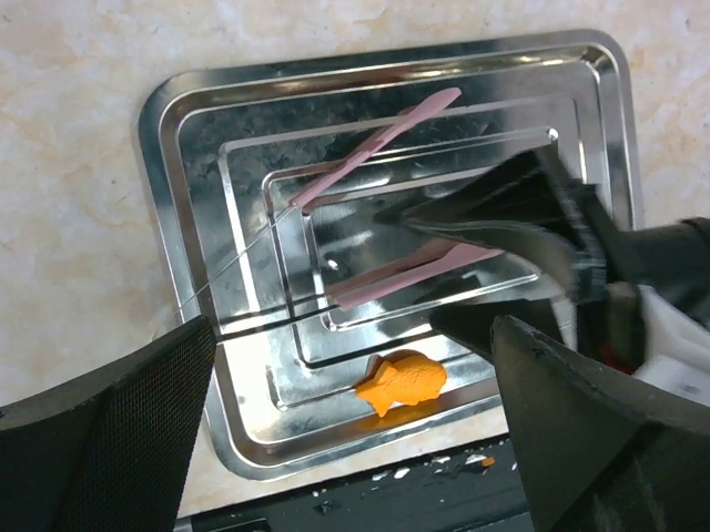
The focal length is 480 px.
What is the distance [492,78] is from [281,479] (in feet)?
1.032

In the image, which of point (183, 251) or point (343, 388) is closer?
point (183, 251)

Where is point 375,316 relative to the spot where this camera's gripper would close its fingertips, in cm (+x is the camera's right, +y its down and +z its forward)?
(1.5, 1.5, 18.2)

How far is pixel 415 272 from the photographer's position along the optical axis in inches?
12.49

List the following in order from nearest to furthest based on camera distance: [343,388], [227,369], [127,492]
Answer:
[127,492], [227,369], [343,388]

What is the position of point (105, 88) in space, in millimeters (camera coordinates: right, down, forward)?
(-143, -102, 272)

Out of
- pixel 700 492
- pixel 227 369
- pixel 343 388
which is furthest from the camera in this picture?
pixel 343 388

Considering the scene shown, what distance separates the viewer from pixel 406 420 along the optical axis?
338 millimetres

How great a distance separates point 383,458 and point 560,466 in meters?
0.262

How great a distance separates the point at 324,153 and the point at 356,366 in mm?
145

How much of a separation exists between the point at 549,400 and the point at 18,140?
0.295m

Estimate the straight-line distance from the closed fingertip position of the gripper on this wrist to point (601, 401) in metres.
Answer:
0.078

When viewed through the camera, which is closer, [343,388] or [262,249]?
[262,249]

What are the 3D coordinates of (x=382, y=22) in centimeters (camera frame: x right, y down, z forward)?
(1.8, -16.0, 31.4)

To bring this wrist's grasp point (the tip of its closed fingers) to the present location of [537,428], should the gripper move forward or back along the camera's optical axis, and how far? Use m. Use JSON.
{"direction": "back", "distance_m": 0.035}

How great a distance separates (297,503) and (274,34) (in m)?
0.309

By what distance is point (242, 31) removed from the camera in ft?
0.951

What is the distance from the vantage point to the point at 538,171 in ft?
0.748

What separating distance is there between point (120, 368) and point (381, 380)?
0.239m

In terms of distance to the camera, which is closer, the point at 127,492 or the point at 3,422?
the point at 3,422

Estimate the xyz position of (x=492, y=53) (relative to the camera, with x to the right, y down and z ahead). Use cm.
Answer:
(9.5, -14.8, 33.2)

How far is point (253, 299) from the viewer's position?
0.306m

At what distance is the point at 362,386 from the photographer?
1.072ft

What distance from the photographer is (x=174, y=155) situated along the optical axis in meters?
0.283

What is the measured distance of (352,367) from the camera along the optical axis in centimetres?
33.0

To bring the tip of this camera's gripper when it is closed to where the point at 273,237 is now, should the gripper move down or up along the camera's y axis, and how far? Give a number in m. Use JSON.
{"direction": "up", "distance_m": 0.037}

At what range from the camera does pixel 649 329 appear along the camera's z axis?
0.178 metres
